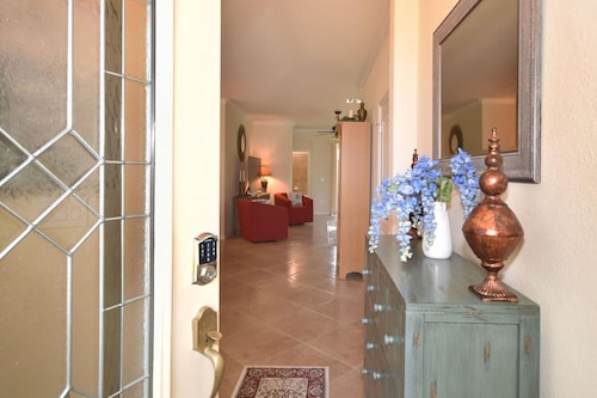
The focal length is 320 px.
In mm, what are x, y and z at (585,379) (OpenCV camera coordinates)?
(687, 430, 723)

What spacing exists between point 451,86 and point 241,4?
8.22ft

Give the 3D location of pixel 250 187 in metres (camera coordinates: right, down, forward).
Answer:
(-1.26, -0.34, 8.62)

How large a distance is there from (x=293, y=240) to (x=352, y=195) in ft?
9.54

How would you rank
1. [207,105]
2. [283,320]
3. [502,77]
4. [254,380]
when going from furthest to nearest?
1. [283,320]
2. [254,380]
3. [502,77]
4. [207,105]

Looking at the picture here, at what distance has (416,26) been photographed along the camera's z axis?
2.18 m

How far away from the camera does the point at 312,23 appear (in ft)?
11.3

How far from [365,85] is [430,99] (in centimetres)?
327

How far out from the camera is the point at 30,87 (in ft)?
1.63

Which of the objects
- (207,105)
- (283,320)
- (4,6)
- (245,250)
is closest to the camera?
(4,6)

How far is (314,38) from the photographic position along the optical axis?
150 inches

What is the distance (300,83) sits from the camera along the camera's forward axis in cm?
554

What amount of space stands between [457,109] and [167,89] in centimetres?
135

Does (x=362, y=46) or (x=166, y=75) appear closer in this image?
(x=166, y=75)

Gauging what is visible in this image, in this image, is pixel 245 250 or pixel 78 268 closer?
pixel 78 268

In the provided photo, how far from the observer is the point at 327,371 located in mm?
2147

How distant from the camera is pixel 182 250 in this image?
70cm

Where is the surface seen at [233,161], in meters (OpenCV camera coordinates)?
(-1.43, -0.85, 7.21)

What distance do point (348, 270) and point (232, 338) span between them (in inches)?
73.0

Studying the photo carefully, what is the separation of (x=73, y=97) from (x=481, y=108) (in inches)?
53.6

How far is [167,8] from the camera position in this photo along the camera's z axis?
25.1 inches

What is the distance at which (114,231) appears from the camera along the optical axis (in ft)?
2.04

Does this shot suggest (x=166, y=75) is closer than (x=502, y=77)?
Yes
